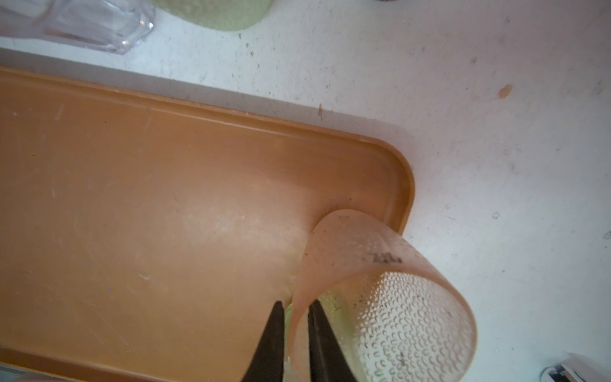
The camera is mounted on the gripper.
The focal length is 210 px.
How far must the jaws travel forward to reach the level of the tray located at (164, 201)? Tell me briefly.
Around 7.9 cm to go.
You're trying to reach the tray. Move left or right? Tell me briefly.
Left, that's it.
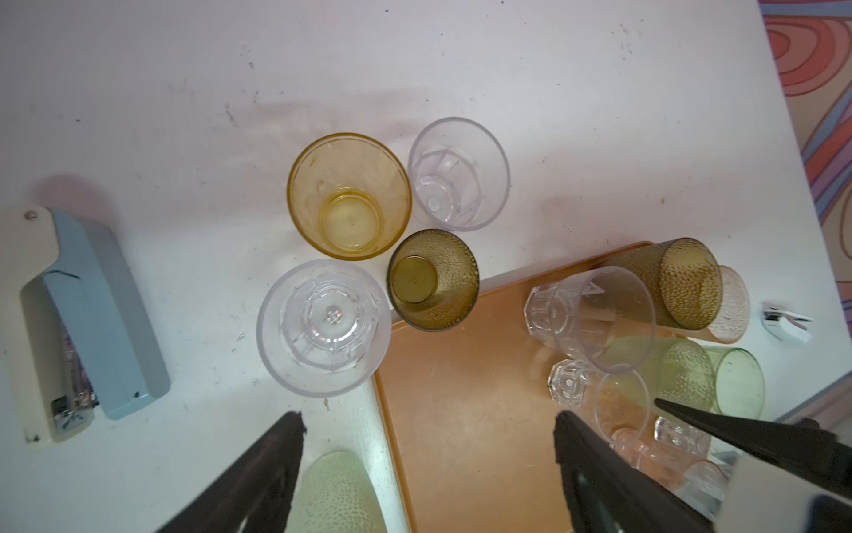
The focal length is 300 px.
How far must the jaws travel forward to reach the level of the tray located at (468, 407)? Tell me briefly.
Around 14.6 cm to go.
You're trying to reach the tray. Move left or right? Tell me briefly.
Right, that's it.
